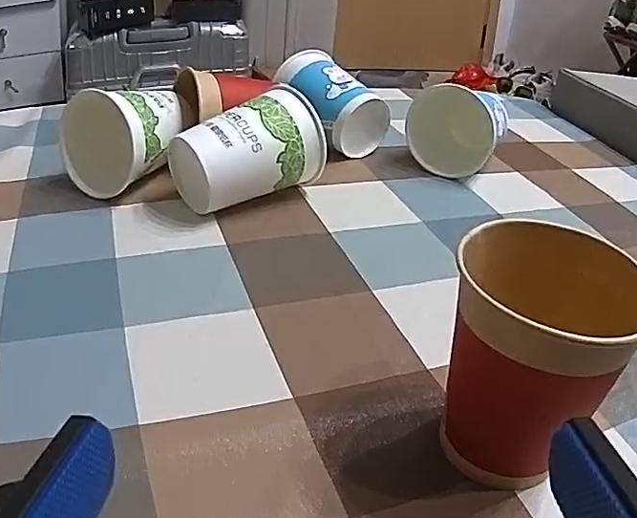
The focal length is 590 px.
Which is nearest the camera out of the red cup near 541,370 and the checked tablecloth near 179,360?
The red cup
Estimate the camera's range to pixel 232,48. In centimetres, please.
142.6 cm
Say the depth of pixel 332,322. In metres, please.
0.284 m
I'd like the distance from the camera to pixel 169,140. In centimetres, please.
38.4 cm
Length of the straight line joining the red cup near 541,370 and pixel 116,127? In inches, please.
11.5 in
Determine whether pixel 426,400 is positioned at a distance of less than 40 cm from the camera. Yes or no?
Yes
